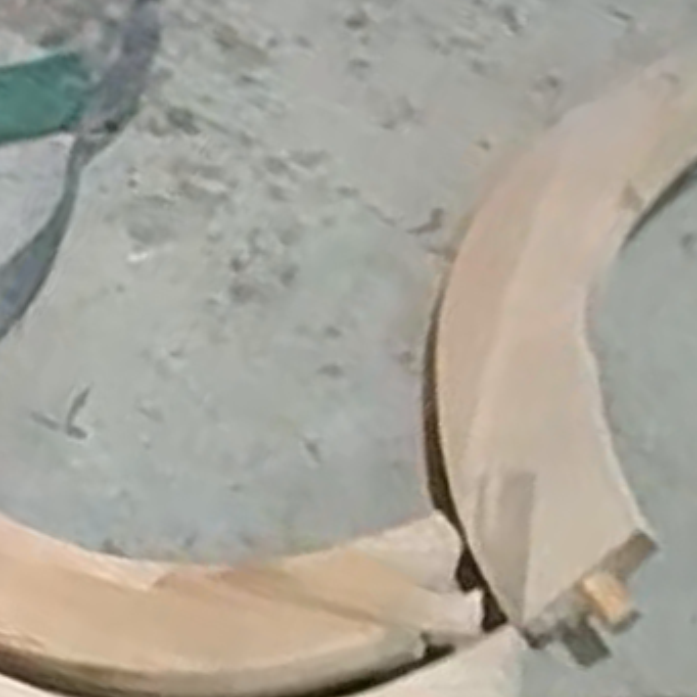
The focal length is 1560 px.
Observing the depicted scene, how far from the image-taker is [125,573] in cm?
62.7

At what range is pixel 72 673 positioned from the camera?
1.964 feet

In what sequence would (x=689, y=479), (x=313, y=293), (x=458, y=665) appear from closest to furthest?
(x=458, y=665)
(x=689, y=479)
(x=313, y=293)

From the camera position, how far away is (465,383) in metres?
0.697

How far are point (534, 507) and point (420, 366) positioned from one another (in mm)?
119

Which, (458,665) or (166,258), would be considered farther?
(166,258)

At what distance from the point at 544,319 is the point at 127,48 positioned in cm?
32.9

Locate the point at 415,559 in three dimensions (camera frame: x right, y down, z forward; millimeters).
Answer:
(27, 83, 614)

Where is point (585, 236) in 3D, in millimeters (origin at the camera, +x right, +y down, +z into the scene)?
(101, -47, 691)

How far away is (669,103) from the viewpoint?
801 millimetres

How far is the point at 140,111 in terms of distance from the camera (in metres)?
0.854

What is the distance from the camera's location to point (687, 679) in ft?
2.077

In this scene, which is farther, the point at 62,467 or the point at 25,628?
the point at 62,467

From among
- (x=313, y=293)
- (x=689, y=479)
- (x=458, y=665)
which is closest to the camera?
(x=458, y=665)

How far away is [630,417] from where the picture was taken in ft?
2.327

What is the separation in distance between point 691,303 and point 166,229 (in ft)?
0.843

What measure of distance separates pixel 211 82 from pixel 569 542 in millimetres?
370

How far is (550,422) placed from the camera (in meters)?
0.647

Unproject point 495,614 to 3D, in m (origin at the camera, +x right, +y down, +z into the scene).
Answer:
(0.058, 0.105, 0.618)

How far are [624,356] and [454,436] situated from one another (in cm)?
9.4

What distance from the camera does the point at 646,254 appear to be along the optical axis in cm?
77.3

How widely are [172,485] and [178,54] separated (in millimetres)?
292

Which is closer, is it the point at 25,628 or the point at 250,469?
the point at 25,628
